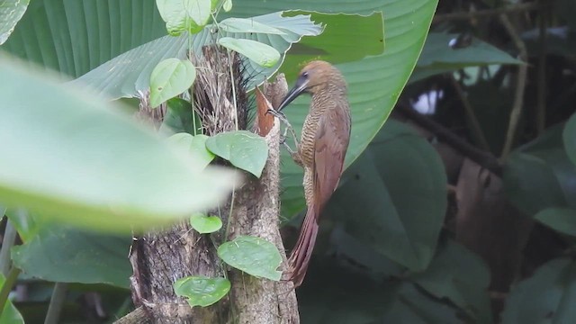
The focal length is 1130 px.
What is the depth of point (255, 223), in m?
1.095
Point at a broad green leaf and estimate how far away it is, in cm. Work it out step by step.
Position in the image: (178, 47)
Opposite edges: (77, 81), (319, 27)
Apparent size = √((319 − 77)² + (81 − 27)²) = 248 px
Actual size ≈ 28.3 cm
Distance from the camera = focal length × actual size ÷ apparent size = 1130 × 28.3 ÷ 248 = 128.9 cm
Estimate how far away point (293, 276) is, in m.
1.104
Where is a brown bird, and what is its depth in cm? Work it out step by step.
Position in the image: (319, 150)
Opposite edges: (297, 285), (326, 62)
Apparent size = √((326 − 297)² + (285 − 62)²) = 225 px
Actual size ≈ 26.0 cm
Distance from the camera = focal length × actual size ÷ apparent size = 1130 × 26.0 ÷ 225 = 130.6 cm
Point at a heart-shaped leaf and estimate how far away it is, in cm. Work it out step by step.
Position in the image: (252, 256)
Opposite edges: (220, 246), (279, 265)
Apparent size = √((279 − 220)² + (265 − 246)²) = 62 px
Actual size ≈ 5.8 cm
Distance from the camera = focal length × actual size ÷ apparent size = 1130 × 5.8 ÷ 62 = 105.7 cm
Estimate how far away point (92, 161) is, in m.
0.557
